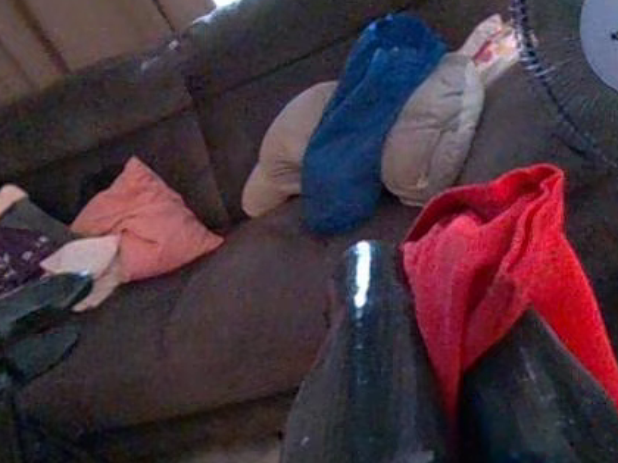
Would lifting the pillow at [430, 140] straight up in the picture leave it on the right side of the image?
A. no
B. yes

B. yes

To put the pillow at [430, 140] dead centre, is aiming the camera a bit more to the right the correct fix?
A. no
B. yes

B. yes

